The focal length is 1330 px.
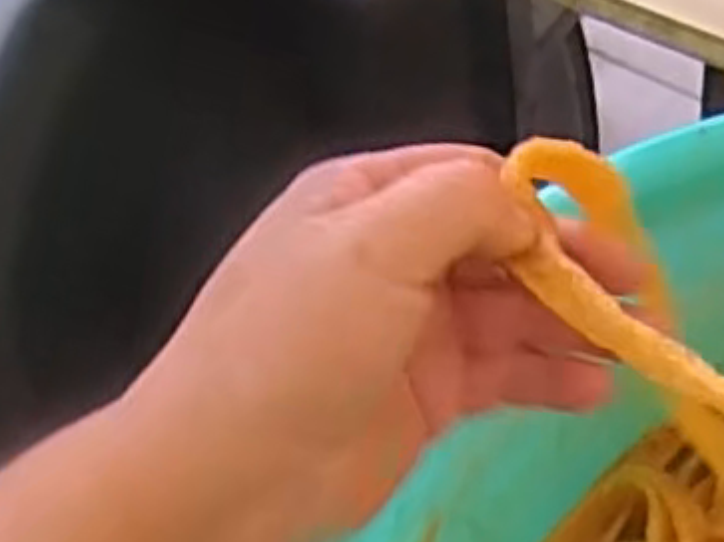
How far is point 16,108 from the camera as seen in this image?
2.570 feet

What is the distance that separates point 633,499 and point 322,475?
0.752ft

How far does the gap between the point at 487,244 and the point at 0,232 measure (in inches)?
21.64

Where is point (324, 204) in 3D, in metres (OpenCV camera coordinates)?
(-0.009, -0.015, 0.308)

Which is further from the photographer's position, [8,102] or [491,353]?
[8,102]

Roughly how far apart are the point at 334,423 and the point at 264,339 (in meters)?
0.024

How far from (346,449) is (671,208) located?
211 mm

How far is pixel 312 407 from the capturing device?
294 millimetres

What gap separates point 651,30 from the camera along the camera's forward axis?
498 millimetres

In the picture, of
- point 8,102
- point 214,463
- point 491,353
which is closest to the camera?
point 214,463

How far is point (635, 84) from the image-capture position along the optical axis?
4.414 ft

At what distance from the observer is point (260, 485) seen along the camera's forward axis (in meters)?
0.293

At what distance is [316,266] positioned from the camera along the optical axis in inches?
11.61

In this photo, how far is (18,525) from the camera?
11.51 inches

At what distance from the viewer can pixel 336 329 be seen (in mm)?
295

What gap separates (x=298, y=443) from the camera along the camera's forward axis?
29.3cm

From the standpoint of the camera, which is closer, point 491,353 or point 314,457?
point 314,457

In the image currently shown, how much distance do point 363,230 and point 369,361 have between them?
2.9cm

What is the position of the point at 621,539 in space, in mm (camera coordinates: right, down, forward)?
(98, 101, 503)

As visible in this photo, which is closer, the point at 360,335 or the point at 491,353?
the point at 360,335

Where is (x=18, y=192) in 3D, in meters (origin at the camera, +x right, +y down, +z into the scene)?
(-0.199, -0.047, 0.802)

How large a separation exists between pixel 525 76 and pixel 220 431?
21.83 inches

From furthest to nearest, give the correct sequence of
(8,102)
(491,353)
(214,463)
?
(8,102) → (491,353) → (214,463)
